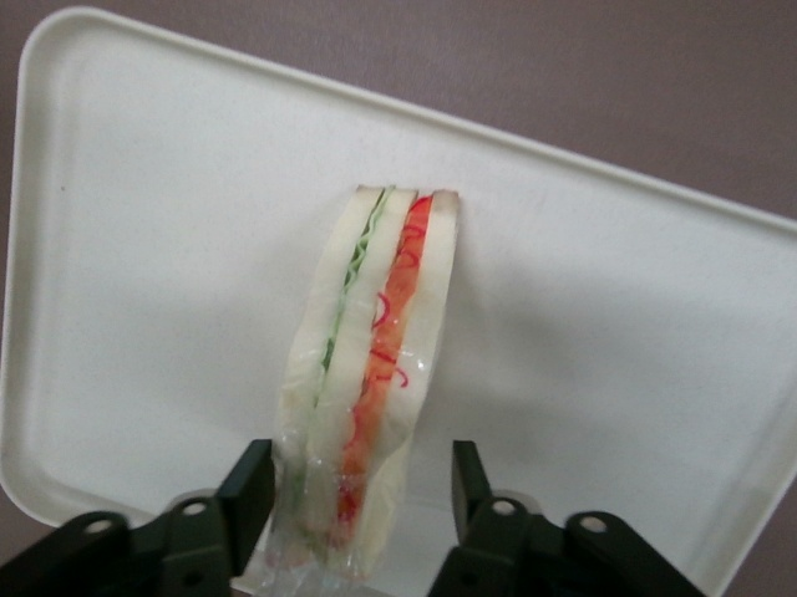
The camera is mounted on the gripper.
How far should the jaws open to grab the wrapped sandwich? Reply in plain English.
Maybe 43 millimetres.
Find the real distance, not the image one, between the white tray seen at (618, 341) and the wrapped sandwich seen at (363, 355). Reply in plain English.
Looks like 133 millimetres.
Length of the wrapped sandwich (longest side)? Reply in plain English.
134 millimetres, roughly.
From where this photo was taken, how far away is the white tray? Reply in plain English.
The camera is 219 millimetres from the white tray.
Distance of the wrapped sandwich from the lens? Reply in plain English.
About 145 millimetres from the camera.
